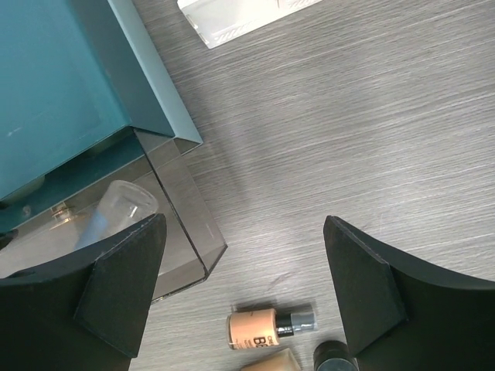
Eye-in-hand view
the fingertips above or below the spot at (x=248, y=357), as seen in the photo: above
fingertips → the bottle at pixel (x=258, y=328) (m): 0.208
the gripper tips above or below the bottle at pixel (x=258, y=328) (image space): above
